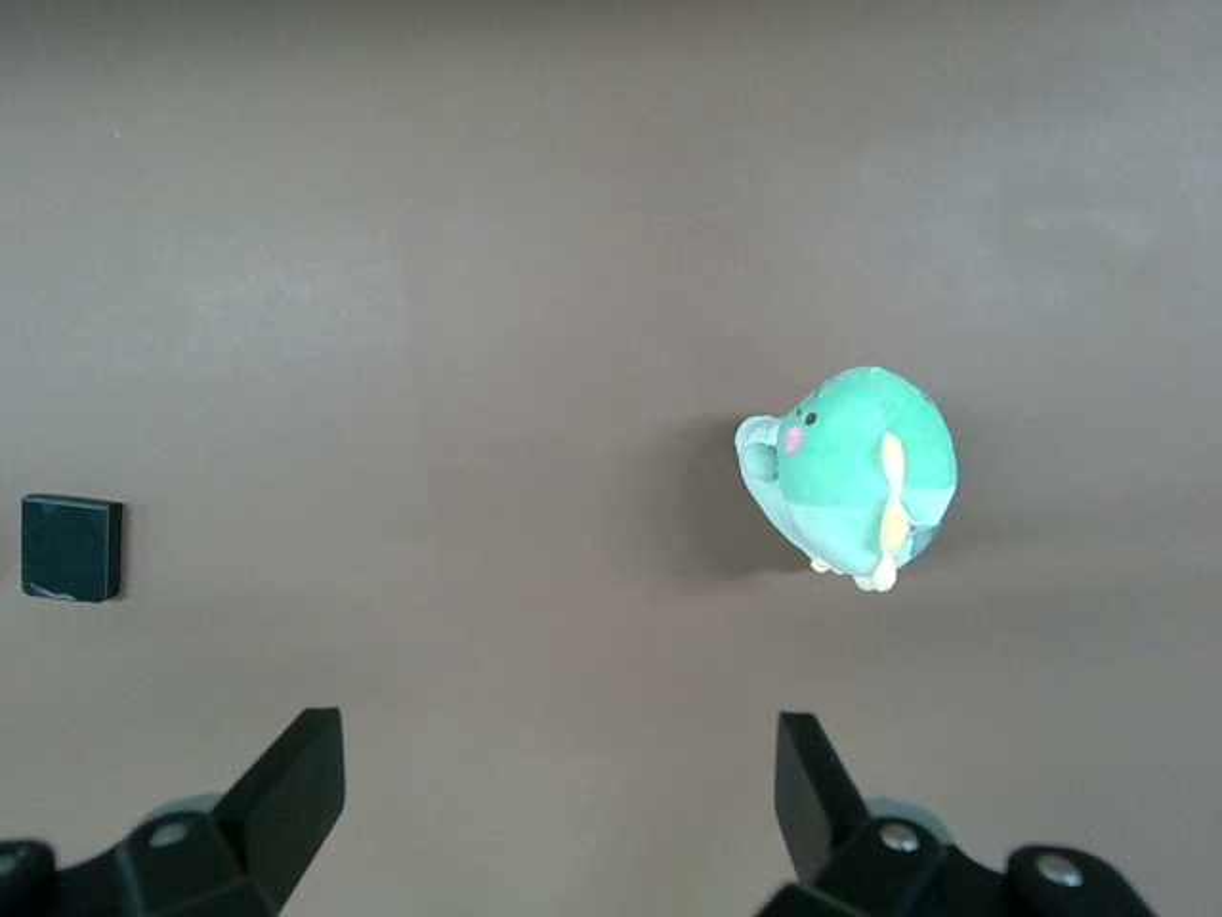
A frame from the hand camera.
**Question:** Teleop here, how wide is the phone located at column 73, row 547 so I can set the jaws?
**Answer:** roughly 8 cm

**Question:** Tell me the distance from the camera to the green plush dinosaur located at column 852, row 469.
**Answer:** roughly 41 cm

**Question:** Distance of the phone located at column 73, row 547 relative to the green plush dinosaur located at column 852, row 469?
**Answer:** roughly 61 cm

